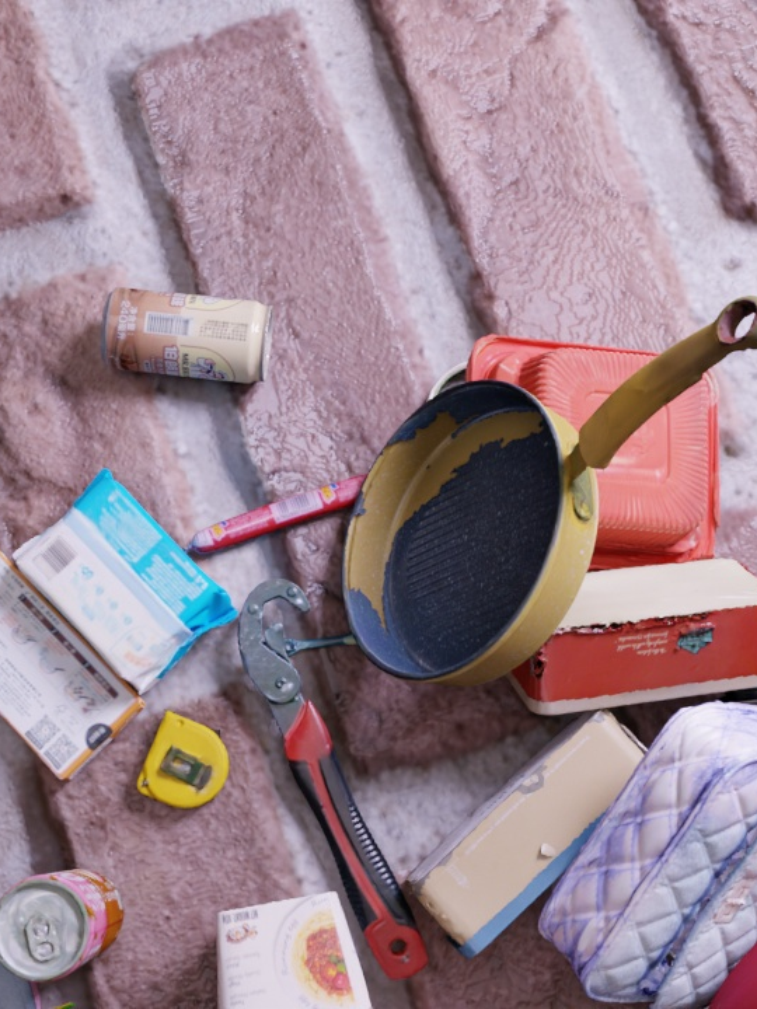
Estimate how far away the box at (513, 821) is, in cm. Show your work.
Edges: (436, 921), (633, 734)
True size ≈ 17.2 cm
Size in the image = √((633 - 436)² + (921 - 734)²) = 272 px
Focal length ≈ 1290 px
Distance = focal length · true size / size in the image = 1290 · 17.2 / 272 = 81.6 cm
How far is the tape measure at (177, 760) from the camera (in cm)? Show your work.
Edges: (203, 724), (169, 806)
True size ≈ 5.9 cm
Size in the image = √((203 - 169)² + (806 - 724)²) = 89 px
Distance = focal length · true size / size in the image = 1290 · 5.9 / 89 = 85.5 cm
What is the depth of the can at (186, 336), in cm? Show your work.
Edges: (103, 327), (269, 344)
True size ≈ 11.8 cm
Size in the image = √((269 - 103)² + (344 - 327)²) = 167 px
Distance = focal length · true size / size in the image = 1290 · 11.8 / 167 = 91.1 cm
